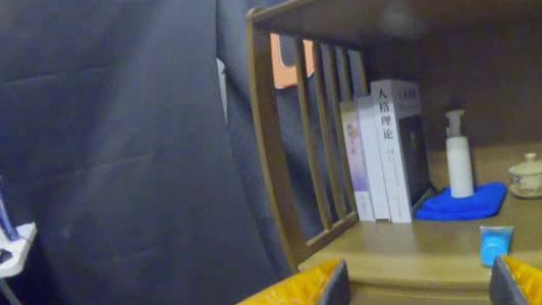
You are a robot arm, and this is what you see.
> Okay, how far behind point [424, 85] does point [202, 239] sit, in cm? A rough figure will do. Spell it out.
Fifty-seven centimetres
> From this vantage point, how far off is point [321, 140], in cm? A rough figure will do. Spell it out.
Fifty-five centimetres
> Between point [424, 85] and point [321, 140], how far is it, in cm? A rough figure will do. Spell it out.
Twenty-six centimetres
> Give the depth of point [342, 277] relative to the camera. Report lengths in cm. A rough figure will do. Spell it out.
Fourteen centimetres
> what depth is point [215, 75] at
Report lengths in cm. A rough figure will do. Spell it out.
One hundred thirty centimetres
